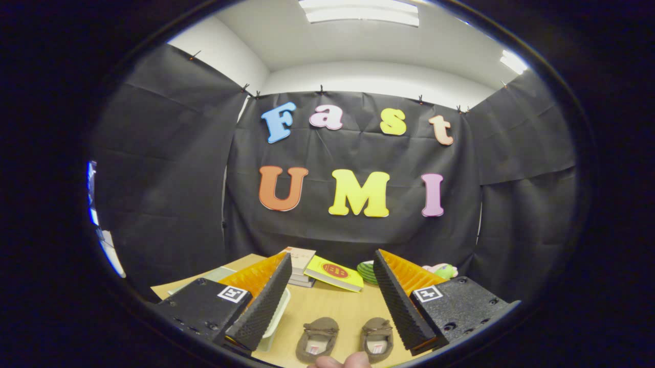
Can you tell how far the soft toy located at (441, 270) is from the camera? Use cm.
55.0 centimeters
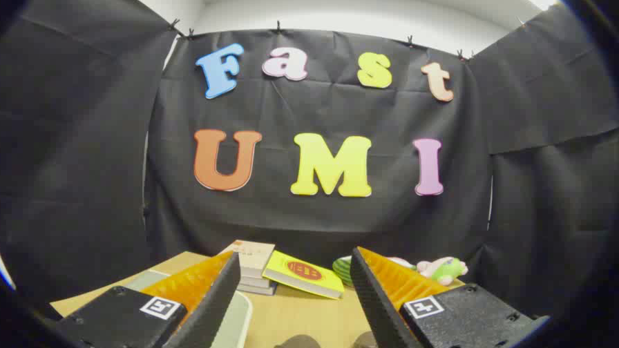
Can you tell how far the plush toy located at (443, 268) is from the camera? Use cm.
59.9 centimeters
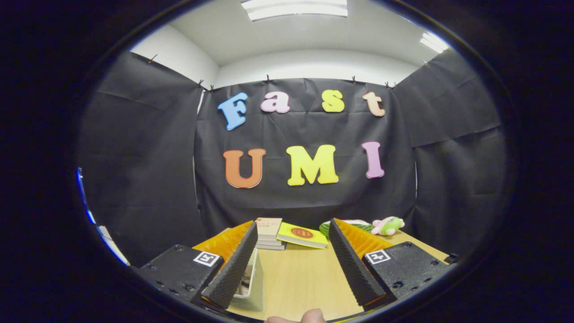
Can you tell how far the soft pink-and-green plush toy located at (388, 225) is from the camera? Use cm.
60.6 centimeters
